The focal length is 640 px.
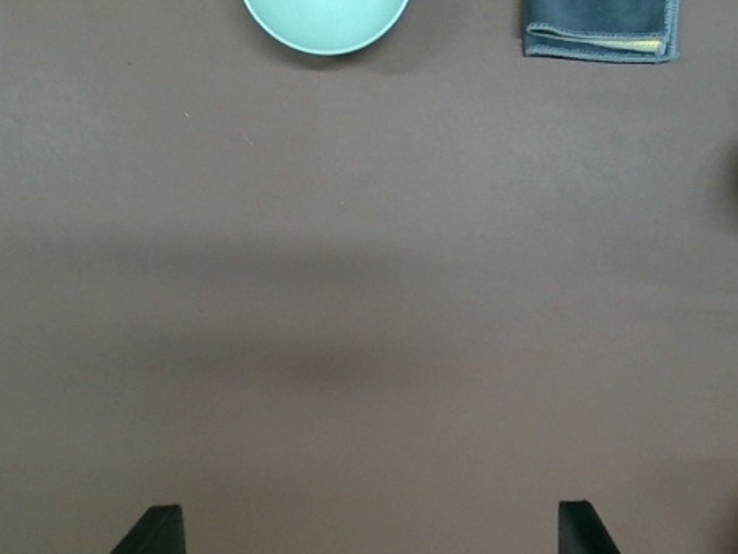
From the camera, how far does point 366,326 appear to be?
55.6 cm

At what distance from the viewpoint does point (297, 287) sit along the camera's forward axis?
557mm

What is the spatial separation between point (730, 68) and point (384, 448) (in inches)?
17.21

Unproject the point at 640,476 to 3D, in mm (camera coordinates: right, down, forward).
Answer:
(243, 178, 548)

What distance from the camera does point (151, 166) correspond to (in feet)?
1.828

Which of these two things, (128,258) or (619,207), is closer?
(619,207)

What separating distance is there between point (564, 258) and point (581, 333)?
0.068m

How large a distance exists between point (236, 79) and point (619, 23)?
0.316 metres

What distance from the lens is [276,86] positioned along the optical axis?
1.767 feet

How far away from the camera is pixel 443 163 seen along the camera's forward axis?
1.748ft

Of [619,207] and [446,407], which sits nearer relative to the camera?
[619,207]

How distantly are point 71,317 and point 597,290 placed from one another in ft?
1.518

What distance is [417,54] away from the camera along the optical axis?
20.64 inches

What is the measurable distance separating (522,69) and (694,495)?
0.405m

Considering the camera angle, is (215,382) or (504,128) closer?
(504,128)

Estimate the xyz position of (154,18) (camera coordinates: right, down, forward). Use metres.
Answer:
(-0.178, -0.216, 0.542)

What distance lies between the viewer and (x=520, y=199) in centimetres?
53.0

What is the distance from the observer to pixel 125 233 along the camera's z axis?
56.6cm

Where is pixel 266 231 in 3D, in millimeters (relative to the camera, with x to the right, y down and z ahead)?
(-87, -39, 554)

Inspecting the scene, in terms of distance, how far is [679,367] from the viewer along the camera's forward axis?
533mm

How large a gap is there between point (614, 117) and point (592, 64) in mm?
47
